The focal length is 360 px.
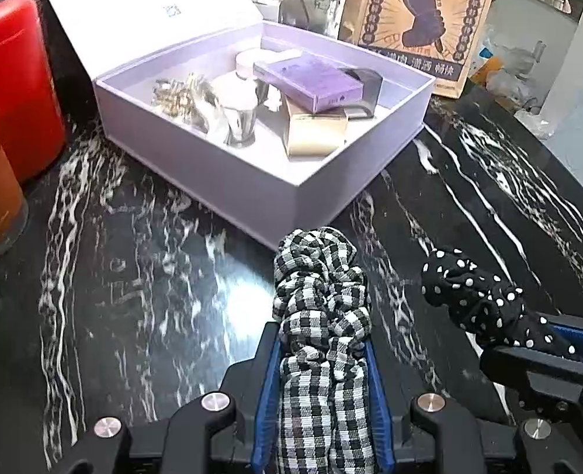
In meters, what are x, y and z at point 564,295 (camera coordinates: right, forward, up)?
(0.206, 0.212, -0.044)

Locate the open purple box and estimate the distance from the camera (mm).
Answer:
(263, 173), 189 mm

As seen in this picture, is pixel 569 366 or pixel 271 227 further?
pixel 271 227

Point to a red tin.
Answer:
(6, 80)

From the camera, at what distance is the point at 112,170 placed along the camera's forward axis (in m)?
0.267

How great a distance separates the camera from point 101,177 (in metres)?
0.261

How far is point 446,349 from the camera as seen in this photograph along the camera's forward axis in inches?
7.29

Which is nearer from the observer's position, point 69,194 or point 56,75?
point 69,194

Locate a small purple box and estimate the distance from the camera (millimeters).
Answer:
(315, 83), 257 millimeters

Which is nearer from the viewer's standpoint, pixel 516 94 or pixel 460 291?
pixel 460 291

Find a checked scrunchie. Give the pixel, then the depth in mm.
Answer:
(321, 314), 106 mm

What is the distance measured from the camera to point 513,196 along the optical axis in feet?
0.926

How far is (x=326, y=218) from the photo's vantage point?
0.233 metres

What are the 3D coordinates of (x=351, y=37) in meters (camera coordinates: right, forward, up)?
(0.065, 0.358, 0.226)

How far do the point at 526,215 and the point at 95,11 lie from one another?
0.442m

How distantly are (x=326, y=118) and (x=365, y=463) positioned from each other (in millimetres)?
229

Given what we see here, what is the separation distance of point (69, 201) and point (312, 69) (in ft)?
0.728

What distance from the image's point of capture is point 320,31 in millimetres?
477

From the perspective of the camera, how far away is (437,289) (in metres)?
0.128

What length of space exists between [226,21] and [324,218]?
0.884ft

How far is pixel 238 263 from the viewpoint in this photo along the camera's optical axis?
8.52 inches
